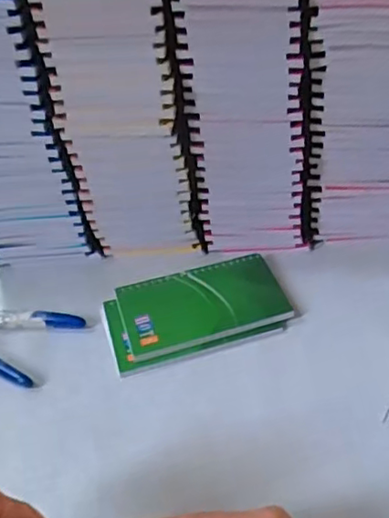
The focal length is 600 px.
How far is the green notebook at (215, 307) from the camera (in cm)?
49.1
